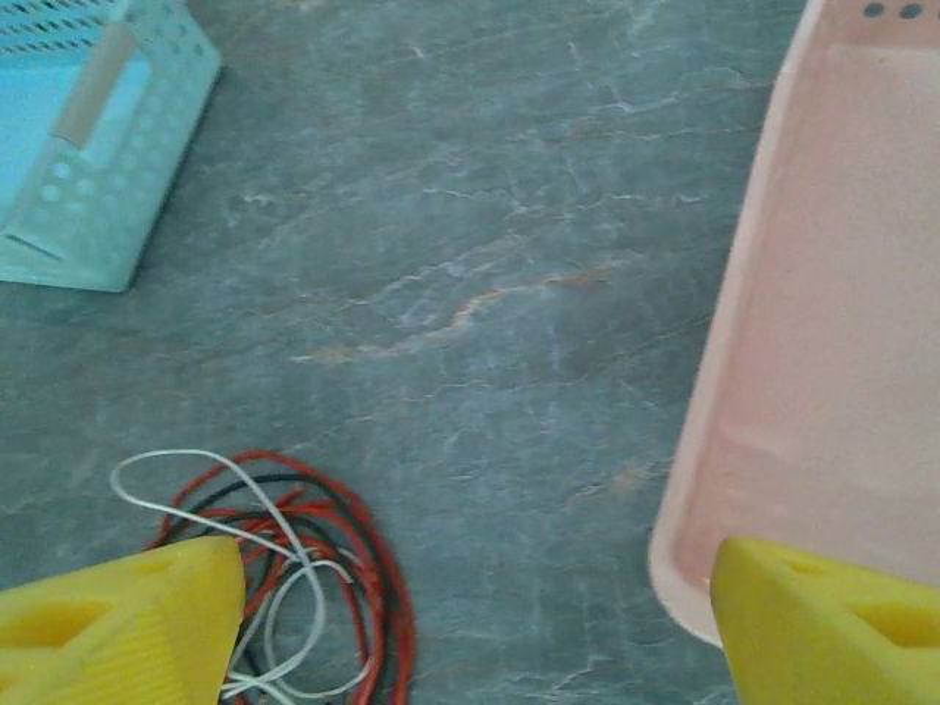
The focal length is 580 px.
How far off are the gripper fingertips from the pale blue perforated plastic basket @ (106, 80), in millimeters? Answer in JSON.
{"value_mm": 365}
